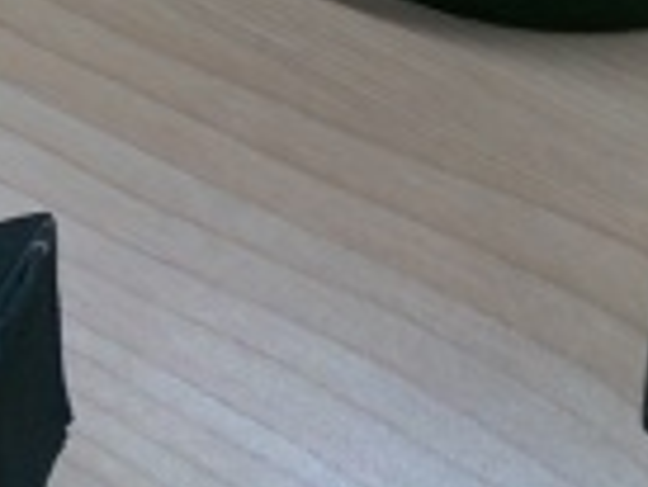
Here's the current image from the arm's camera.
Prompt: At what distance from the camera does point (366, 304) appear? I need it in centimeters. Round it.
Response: Approx. 18 centimeters.

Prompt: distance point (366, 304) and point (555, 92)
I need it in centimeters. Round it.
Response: Approx. 6 centimeters.

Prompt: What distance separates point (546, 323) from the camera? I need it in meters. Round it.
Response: Approx. 0.17 meters.

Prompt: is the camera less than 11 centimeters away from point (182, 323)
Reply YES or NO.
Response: NO.

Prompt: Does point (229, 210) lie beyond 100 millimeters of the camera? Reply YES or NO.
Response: YES.

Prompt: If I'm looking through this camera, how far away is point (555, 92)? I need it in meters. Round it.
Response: Approx. 0.20 meters.

